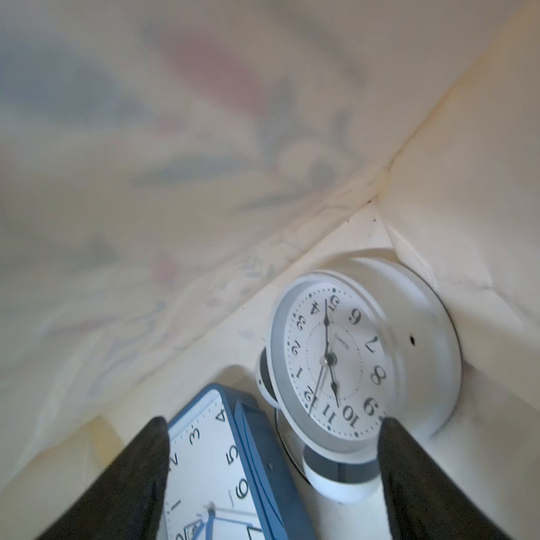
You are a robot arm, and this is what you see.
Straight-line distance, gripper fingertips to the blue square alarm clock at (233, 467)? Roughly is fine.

154 mm.

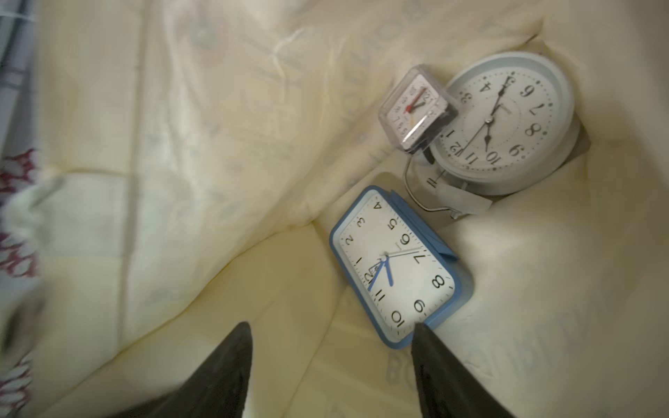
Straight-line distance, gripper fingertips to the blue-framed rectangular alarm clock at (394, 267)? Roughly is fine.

165 mm.

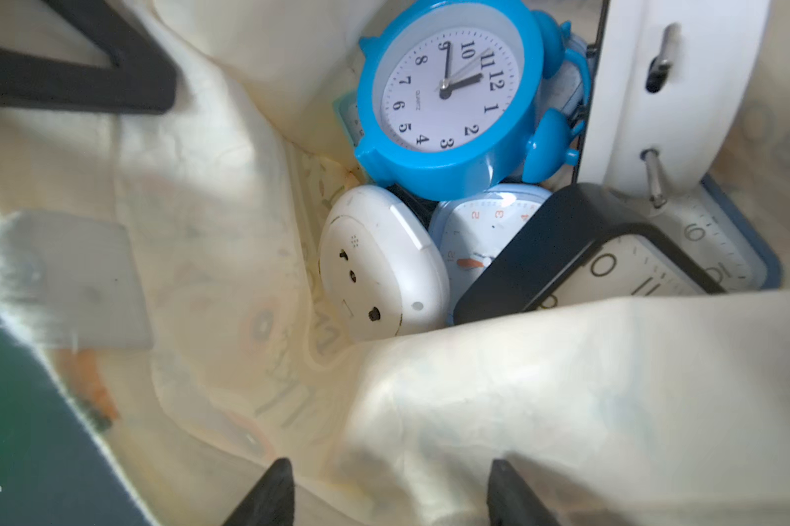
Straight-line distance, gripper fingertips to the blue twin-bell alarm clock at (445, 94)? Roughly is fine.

151 mm.

